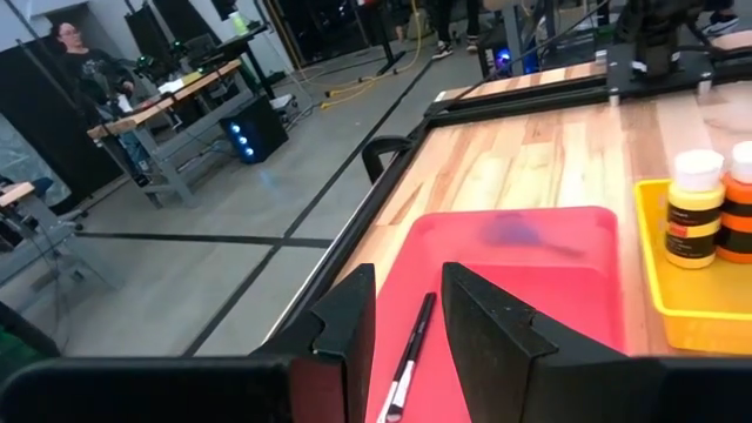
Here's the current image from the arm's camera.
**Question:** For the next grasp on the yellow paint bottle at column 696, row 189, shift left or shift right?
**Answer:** right

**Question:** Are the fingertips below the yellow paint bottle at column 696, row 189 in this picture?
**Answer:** yes

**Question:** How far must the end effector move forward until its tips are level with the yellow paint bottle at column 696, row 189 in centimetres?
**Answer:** 18 centimetres

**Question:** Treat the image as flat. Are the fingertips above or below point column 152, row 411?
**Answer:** above

